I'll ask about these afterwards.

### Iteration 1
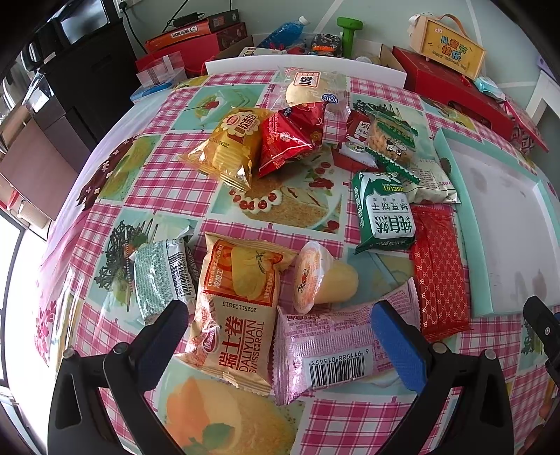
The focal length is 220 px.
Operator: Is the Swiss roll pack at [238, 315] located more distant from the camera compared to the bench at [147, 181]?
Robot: no
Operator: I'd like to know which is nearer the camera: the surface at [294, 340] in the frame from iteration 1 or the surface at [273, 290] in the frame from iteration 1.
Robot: surface at [294, 340] in the frame from iteration 1
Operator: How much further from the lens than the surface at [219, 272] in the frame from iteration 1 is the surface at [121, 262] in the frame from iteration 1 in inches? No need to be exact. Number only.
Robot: 2

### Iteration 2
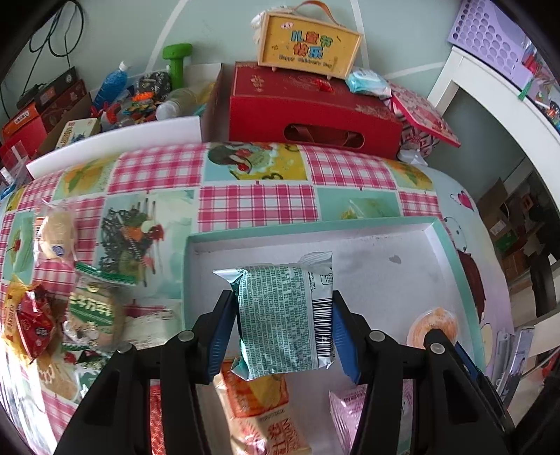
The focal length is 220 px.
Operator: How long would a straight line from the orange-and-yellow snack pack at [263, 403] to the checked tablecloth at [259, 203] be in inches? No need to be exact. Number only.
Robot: 7

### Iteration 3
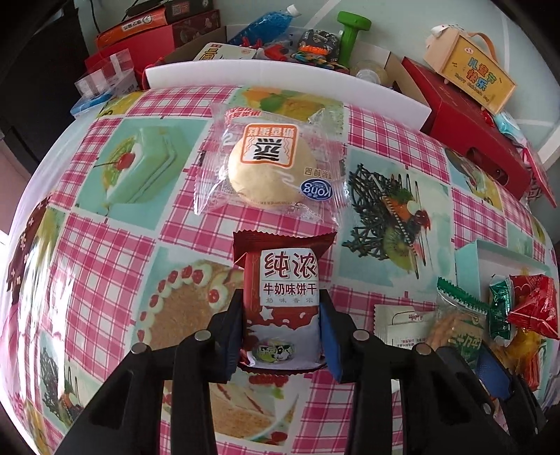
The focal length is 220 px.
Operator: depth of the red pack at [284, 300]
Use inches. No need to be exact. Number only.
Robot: 4
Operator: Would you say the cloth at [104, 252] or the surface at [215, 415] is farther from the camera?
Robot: cloth at [104, 252]
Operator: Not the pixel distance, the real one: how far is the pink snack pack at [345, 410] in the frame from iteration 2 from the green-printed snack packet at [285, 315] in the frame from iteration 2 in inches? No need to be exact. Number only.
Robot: 4
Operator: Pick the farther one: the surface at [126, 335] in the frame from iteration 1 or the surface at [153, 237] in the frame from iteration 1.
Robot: surface at [153, 237] in the frame from iteration 1
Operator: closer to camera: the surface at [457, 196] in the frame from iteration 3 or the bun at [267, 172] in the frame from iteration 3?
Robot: bun at [267, 172] in the frame from iteration 3
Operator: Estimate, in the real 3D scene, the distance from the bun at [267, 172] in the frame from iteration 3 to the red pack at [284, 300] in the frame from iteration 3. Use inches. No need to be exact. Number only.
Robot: 3
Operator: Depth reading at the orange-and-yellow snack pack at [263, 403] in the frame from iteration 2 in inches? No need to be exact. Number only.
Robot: 4
